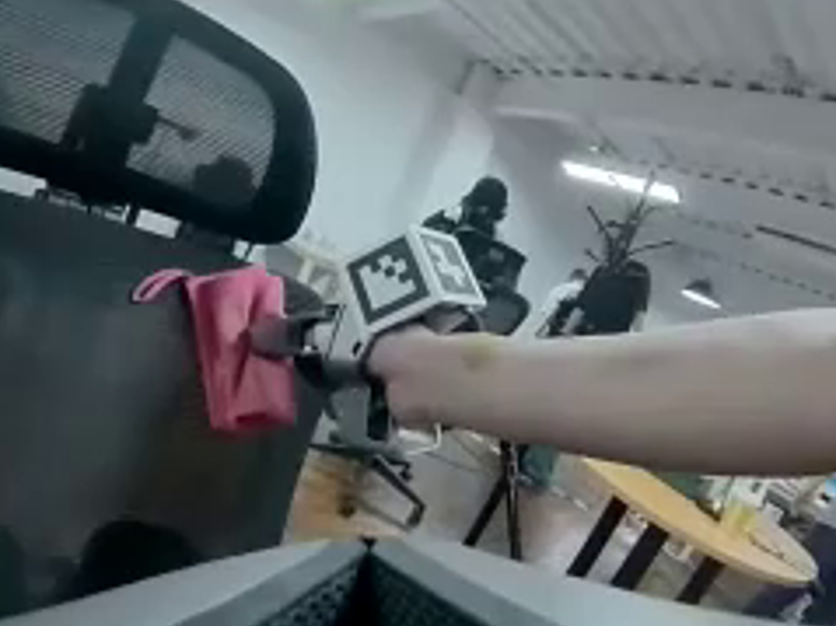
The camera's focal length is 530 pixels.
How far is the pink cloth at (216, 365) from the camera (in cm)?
43.2
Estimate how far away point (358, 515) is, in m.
2.050
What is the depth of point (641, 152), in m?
4.514
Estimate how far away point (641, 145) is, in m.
4.379
